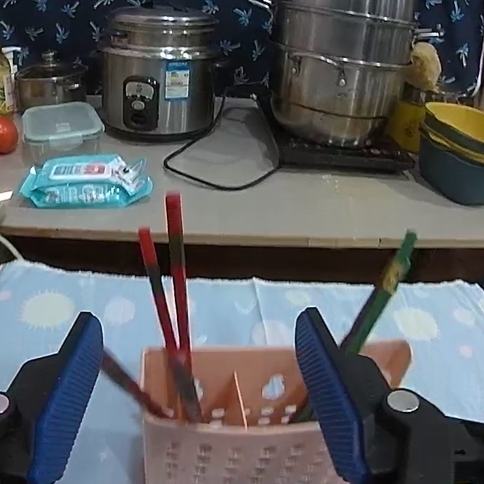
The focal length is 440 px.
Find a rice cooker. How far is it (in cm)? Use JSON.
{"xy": [160, 81], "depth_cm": 79.9}
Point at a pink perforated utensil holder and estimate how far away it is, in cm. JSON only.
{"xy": [252, 446], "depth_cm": 22.0}
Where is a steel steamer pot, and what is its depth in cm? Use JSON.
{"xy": [344, 56], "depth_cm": 69.5}
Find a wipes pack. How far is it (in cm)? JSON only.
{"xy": [86, 180], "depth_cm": 63.9}
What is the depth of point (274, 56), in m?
0.796
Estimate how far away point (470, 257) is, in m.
0.789
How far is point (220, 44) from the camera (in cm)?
107.2
